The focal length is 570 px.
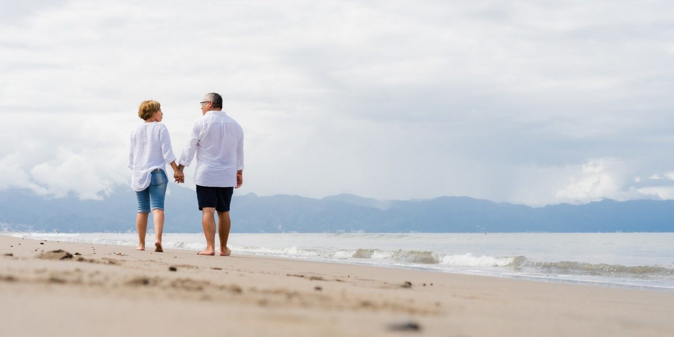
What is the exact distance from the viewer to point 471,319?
238 cm

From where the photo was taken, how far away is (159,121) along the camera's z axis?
300 inches

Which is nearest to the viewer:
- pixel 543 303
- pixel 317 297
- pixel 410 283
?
pixel 317 297

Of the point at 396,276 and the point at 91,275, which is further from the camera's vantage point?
the point at 396,276

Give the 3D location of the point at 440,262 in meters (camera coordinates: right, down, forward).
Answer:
(2.48, 2.24, 13.66)

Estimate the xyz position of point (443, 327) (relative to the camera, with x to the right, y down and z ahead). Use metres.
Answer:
(0.39, 0.59, 2.12)

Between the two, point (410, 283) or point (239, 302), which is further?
point (410, 283)

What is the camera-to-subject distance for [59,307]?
197 centimetres

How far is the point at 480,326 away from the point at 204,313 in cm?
104

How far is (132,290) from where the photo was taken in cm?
250

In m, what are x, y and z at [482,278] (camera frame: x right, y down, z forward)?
(1.70, 1.29, 6.70)

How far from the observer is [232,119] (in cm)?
757

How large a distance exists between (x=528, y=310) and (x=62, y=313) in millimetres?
2126

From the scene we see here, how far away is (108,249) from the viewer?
356 inches

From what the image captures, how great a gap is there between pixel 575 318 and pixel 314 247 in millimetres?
19710

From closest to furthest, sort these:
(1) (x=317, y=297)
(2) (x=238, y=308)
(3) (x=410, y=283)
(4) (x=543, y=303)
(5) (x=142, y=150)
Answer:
(2) (x=238, y=308)
(1) (x=317, y=297)
(4) (x=543, y=303)
(3) (x=410, y=283)
(5) (x=142, y=150)

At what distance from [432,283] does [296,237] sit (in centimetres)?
4415

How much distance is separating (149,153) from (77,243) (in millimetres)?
6006

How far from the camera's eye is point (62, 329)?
1.67 metres

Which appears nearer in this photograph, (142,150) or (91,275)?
(91,275)

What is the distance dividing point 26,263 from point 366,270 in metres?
4.21

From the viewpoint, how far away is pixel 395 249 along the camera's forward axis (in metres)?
20.6

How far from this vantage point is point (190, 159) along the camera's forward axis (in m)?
7.44
